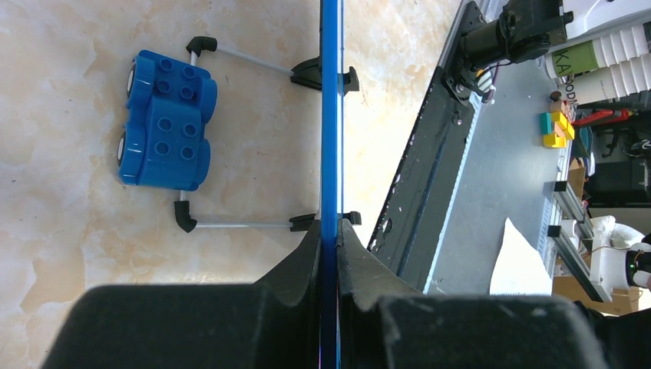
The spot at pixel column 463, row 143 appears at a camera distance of 53.9 centimetres.
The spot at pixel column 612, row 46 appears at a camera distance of 72.2 centimetres.
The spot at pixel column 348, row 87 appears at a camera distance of 34.9 centimetres.
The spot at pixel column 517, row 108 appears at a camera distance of 69.7 centimetres.
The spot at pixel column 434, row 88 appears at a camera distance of 49.8 centimetres.
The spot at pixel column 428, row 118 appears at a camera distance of 48.4 centimetres.
